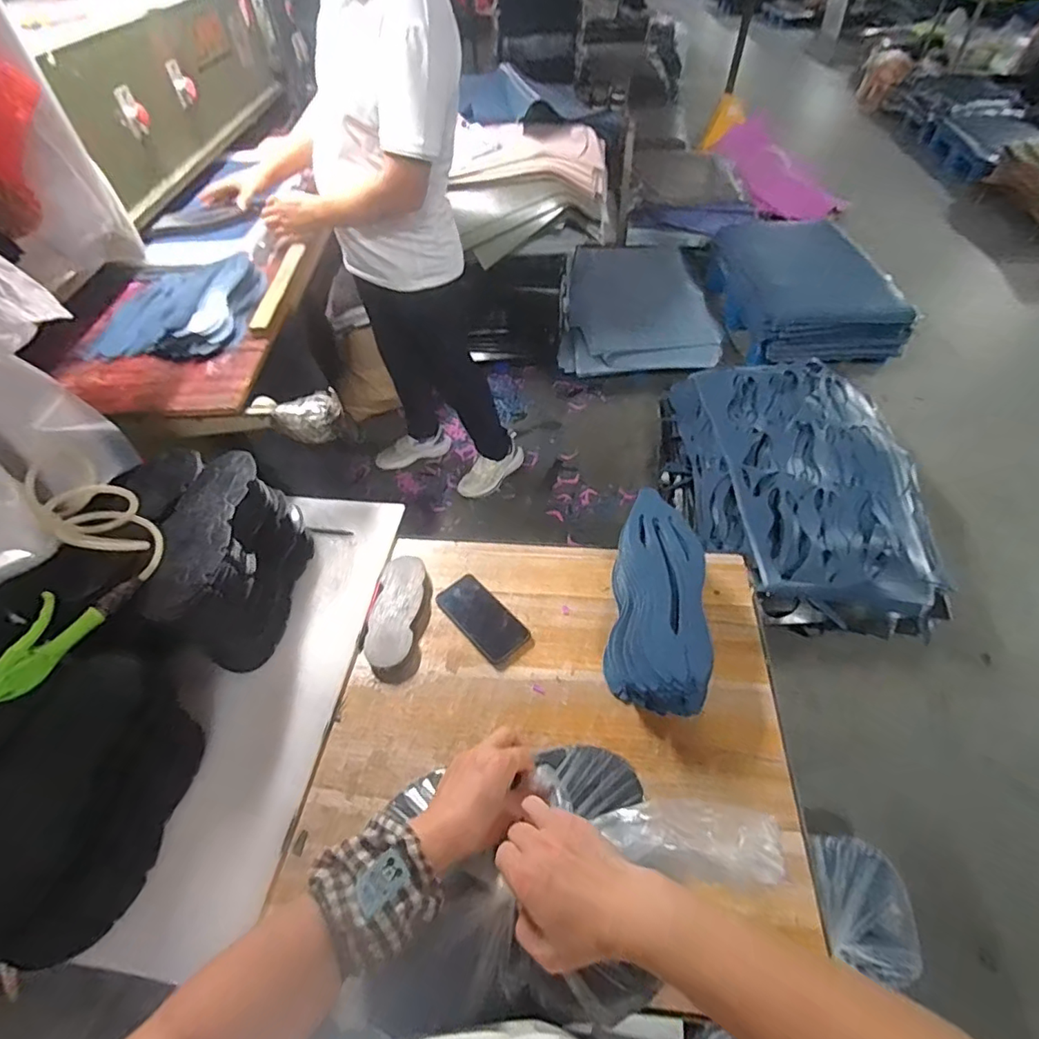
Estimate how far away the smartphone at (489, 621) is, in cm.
88.0
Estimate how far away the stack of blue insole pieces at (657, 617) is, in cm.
80.3
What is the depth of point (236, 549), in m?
0.756
